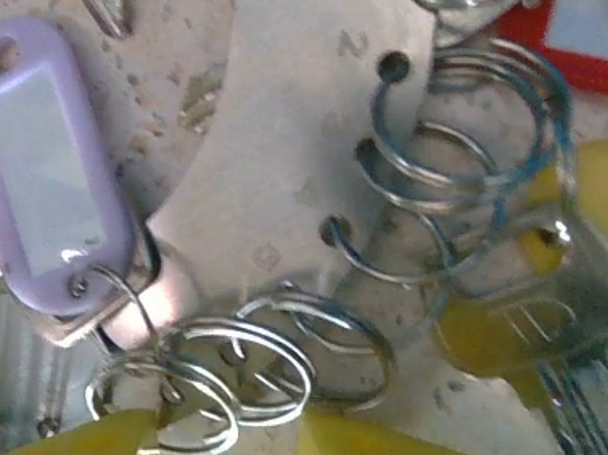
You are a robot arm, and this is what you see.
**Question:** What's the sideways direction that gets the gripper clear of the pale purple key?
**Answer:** right

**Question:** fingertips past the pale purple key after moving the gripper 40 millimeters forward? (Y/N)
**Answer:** Y

